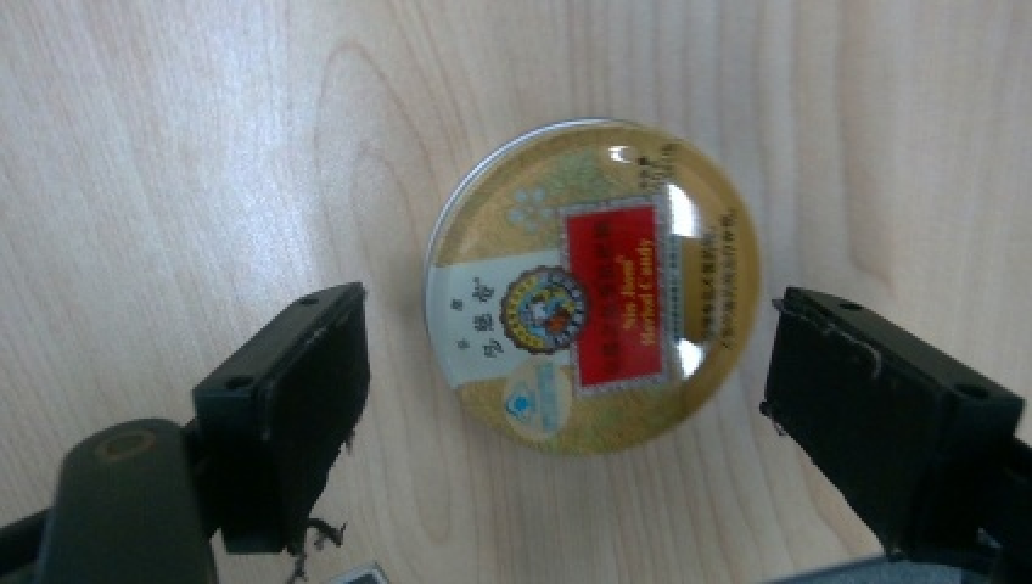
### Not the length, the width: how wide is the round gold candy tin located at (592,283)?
6.9 cm

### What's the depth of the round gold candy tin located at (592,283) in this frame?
10.6 cm

